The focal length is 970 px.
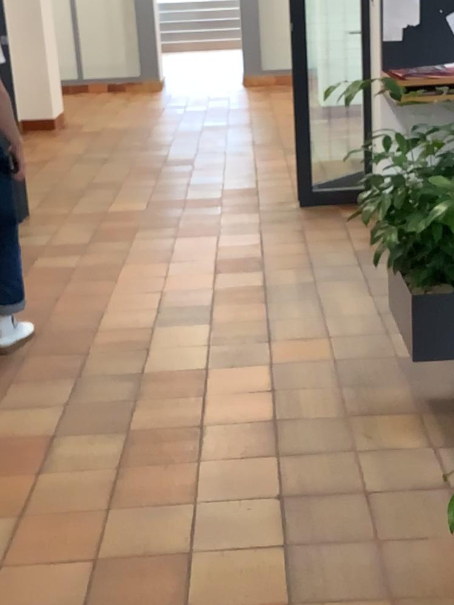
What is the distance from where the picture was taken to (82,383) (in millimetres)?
3763

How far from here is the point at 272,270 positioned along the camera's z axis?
4927mm

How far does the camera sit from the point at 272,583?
8.22ft

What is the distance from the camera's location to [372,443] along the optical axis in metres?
3.17

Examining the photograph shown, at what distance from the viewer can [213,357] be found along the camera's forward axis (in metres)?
3.93

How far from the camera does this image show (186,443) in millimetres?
3250

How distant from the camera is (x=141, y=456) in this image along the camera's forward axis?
10.4 feet

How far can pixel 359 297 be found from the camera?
4.50m

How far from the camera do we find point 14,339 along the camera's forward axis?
4132mm
